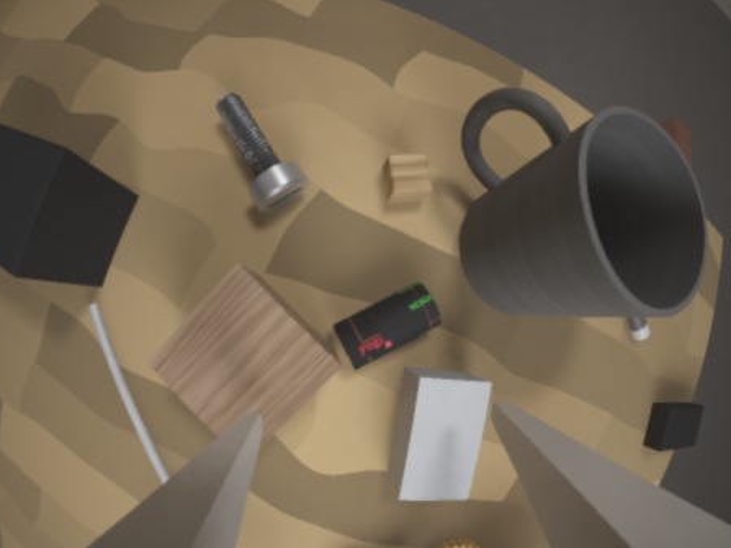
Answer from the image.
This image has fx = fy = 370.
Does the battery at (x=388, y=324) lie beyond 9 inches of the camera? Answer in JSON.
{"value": false}

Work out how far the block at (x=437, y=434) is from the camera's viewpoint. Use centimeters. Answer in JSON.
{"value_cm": 16}

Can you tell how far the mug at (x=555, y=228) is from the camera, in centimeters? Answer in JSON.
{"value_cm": 12}

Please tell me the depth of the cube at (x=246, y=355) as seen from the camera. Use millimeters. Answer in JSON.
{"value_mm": 135}

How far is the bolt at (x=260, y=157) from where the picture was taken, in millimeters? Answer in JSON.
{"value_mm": 179}

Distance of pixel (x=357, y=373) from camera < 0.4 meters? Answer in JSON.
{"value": true}

